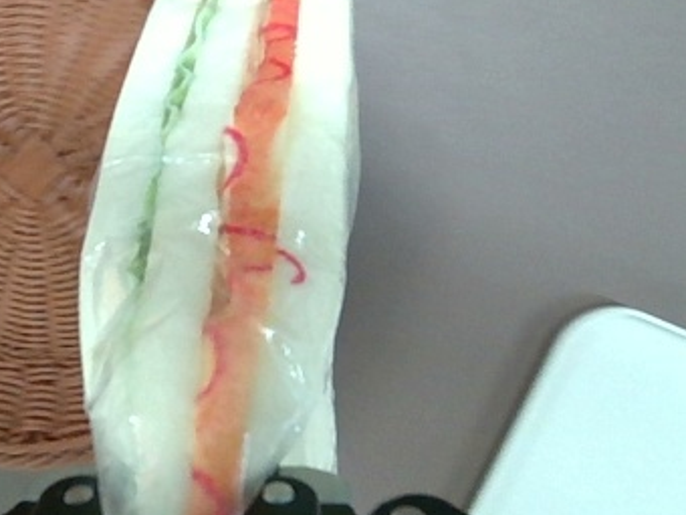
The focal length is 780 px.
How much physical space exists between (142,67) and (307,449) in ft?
0.283

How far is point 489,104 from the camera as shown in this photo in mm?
409

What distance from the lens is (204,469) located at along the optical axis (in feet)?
0.383

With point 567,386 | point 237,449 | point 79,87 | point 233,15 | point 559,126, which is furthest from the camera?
point 567,386

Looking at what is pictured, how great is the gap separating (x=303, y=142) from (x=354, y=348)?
1.003 ft

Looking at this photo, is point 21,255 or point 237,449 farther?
point 21,255

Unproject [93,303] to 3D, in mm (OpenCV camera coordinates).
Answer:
(-42, 8, 130)

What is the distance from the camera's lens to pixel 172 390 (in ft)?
0.396

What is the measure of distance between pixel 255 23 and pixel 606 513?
0.396 m

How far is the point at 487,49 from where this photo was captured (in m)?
0.402

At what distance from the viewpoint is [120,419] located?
12.0 cm

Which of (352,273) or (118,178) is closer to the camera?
(118,178)

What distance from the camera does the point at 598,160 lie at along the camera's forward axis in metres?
0.419

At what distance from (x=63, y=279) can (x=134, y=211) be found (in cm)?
29.5

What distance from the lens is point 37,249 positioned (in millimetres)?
406

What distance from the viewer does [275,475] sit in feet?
0.408

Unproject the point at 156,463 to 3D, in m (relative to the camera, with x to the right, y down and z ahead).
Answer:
(-0.028, 0.030, 0.117)

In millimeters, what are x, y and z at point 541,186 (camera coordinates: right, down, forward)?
(104, -38, 422)

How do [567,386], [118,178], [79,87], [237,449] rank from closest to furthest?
[237,449] < [118,178] < [79,87] < [567,386]

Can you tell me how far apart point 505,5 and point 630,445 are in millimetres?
250

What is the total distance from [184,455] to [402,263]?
1.046 feet

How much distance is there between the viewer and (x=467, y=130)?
413mm

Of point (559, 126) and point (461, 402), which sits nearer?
point (559, 126)
